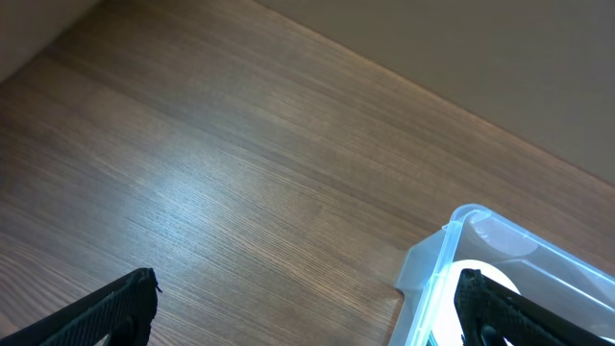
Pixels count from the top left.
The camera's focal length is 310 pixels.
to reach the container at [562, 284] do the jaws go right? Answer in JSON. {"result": true}
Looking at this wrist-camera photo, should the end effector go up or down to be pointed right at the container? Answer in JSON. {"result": "down"}
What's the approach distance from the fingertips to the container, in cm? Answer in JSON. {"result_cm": 17.9}
